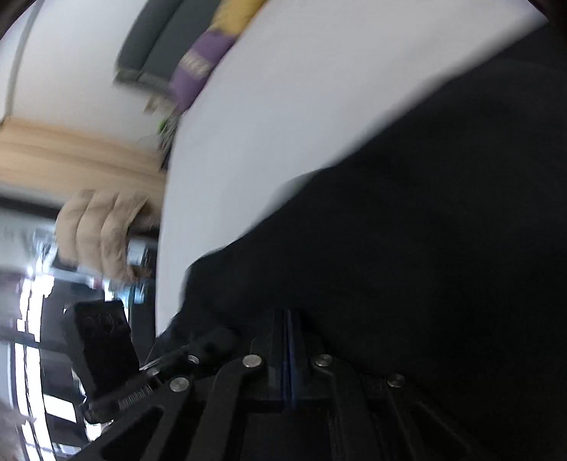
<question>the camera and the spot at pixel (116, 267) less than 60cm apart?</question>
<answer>nope</answer>
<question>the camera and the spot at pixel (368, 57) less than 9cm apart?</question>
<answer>nope</answer>
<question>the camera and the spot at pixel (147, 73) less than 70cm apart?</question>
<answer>nope</answer>
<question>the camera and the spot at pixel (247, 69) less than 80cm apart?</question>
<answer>yep</answer>
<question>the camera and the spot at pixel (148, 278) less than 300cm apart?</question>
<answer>yep</answer>
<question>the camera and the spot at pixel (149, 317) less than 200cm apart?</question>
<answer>yep</answer>
